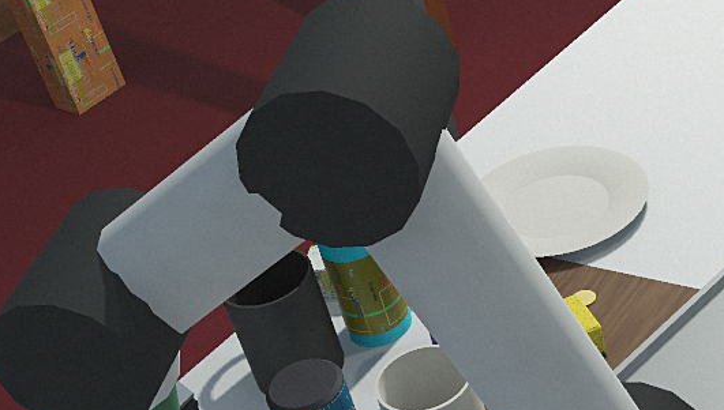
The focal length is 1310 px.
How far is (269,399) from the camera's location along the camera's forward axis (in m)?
1.059

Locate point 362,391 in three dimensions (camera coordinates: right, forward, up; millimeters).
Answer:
(0, 1224, -175)

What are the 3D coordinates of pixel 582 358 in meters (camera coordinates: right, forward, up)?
(0.139, 0.822, -0.097)

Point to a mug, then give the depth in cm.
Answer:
(284, 319), 119.0 cm

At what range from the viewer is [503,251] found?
2.569ft

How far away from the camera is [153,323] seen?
77.5cm

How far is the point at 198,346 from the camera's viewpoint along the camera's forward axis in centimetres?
257.7

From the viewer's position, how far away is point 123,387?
774 mm

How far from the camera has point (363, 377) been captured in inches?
48.82

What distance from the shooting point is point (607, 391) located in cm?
83.5

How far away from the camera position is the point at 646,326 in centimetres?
119.4
